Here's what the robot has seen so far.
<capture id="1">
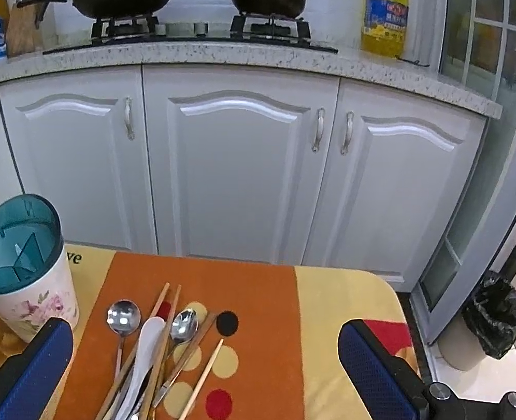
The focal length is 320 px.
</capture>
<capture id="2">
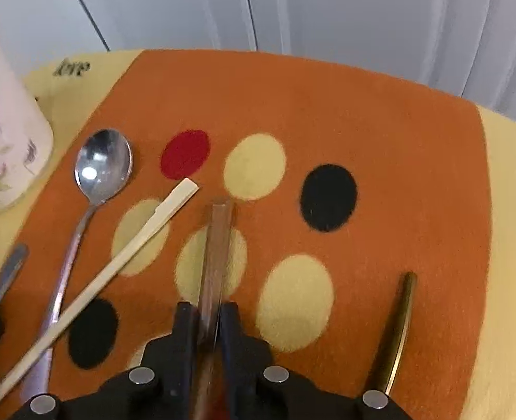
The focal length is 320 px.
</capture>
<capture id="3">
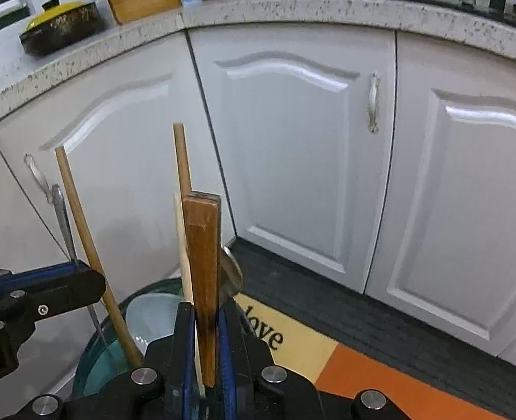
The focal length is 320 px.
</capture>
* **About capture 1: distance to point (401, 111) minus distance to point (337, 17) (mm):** -337
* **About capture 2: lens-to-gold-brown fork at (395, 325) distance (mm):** 117
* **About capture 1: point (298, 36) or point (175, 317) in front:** point (175, 317)
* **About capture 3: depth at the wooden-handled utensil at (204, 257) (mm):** 101
